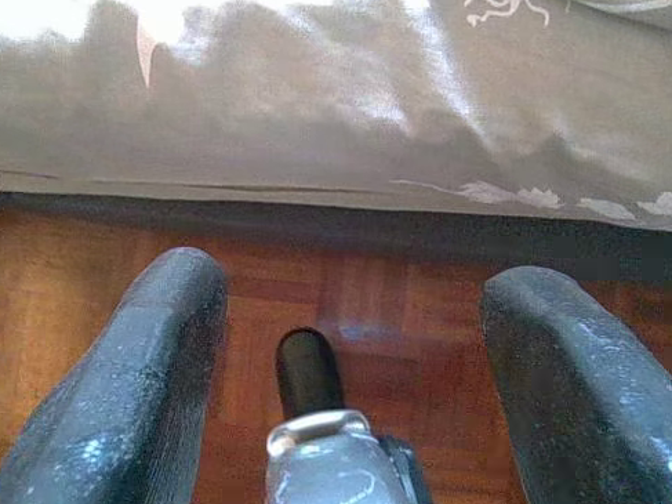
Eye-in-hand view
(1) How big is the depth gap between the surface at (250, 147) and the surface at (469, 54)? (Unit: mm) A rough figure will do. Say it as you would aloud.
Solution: Forty-two millimetres
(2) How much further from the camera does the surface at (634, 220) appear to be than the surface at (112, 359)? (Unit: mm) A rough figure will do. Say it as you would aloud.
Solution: Two hundred fifty-eight millimetres
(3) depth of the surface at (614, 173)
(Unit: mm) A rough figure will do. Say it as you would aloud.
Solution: Two hundred eighty-two millimetres
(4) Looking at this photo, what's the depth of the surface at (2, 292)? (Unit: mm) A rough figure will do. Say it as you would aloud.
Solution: Six hundred sixty-six millimetres
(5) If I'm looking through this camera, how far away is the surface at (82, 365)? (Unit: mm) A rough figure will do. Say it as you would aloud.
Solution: Sixty-five millimetres
